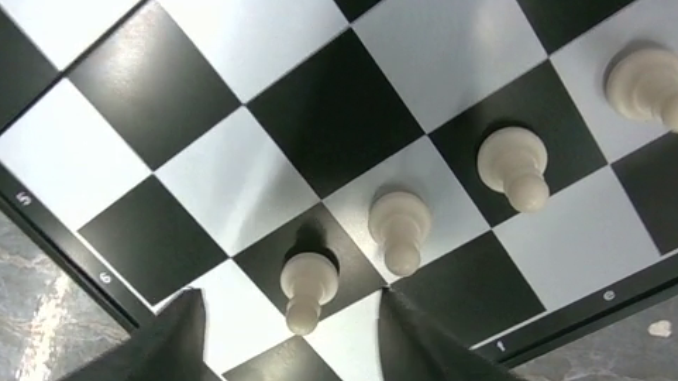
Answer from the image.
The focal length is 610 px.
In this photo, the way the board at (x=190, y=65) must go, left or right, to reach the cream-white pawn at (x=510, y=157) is right.
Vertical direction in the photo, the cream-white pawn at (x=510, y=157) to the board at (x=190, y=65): up.
